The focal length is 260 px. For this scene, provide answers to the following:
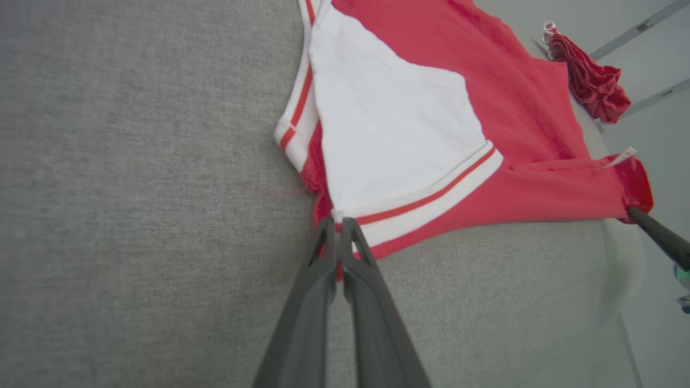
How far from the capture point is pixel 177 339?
0.093 metres

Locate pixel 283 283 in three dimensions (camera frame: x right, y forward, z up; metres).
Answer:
(-0.026, 0.114, -0.034)

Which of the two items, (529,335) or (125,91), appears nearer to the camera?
(125,91)

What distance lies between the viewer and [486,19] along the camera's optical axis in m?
0.281

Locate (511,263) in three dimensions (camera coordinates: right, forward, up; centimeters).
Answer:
(12.7, 19.9, -4.4)

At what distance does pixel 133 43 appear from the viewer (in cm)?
10.7

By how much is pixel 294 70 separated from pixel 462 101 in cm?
13.2

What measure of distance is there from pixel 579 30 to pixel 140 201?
1228 millimetres

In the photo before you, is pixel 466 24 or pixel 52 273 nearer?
pixel 52 273

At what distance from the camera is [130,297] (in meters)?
0.089

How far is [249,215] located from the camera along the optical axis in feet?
0.369

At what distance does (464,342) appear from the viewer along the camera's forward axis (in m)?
0.159

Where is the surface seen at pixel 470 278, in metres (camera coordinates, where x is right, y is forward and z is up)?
(0.083, 0.174, -0.048)

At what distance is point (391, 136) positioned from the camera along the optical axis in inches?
6.18

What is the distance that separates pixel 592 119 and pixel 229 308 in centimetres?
64.1

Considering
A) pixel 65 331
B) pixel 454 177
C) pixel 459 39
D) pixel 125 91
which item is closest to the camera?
pixel 65 331

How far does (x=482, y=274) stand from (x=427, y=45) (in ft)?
0.596

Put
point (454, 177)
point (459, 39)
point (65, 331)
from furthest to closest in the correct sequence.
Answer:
point (459, 39) > point (454, 177) > point (65, 331)

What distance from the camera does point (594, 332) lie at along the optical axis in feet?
0.834

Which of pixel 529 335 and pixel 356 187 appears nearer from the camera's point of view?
pixel 356 187

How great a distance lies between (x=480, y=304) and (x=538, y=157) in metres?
0.166

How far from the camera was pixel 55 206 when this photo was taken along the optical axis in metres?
0.083

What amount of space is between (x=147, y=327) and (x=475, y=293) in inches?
6.98
